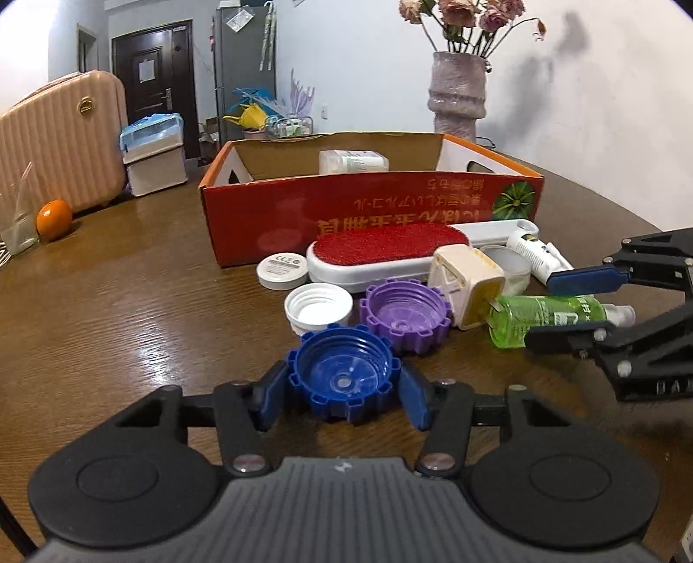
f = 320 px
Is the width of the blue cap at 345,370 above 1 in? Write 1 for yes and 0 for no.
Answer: 1
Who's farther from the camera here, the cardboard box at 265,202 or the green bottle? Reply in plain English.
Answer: The cardboard box.
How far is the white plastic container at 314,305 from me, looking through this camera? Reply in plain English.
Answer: Its depth is about 7.7 in.
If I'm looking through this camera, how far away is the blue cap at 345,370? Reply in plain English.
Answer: Close to 6.1 in.
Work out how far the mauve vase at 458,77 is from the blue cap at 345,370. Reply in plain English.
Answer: Straight line: 25.9 in.
